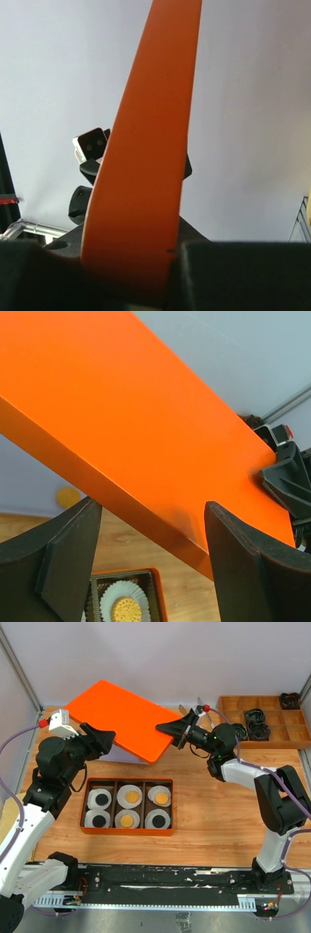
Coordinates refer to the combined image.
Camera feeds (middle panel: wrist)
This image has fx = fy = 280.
the point at [85, 445] or the point at [237, 471] farther away = the point at [237, 471]
the lid located at [120, 428] to the point at [286, 400] straight line = 34.8 in
the lid located at [120, 428] camera distance = 6.1 in
the point at [61, 437] range from camera = 4.9 in
the point at [118, 566] observed depth = 18.4 in
range to the point at [92, 580] = 15.1 in
